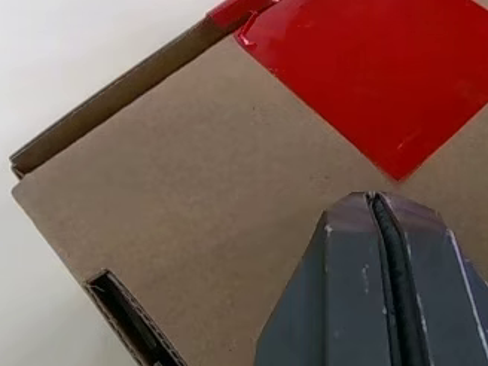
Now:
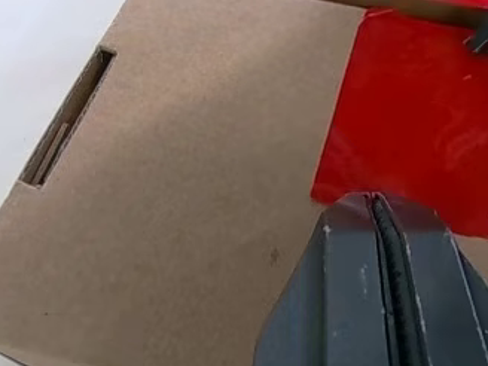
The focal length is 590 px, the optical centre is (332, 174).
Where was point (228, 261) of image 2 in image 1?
hidden
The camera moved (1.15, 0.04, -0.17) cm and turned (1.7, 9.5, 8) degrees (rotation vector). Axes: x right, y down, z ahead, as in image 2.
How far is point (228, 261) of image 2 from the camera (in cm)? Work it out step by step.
Same point in image 1: hidden, so can't triangulate
Depth by eye ≈ 9.7 cm
